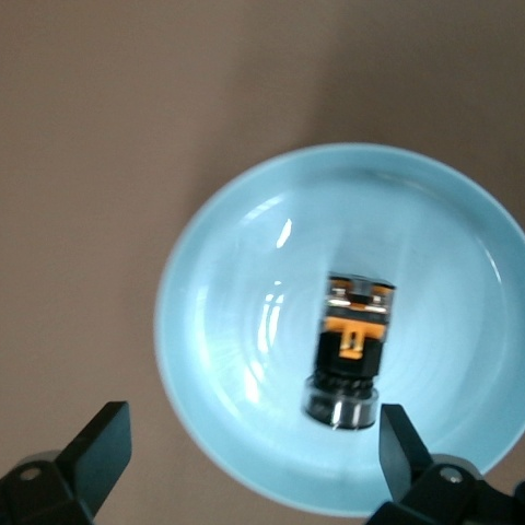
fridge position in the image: No fridge in this image
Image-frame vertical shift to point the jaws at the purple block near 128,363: Not in the image
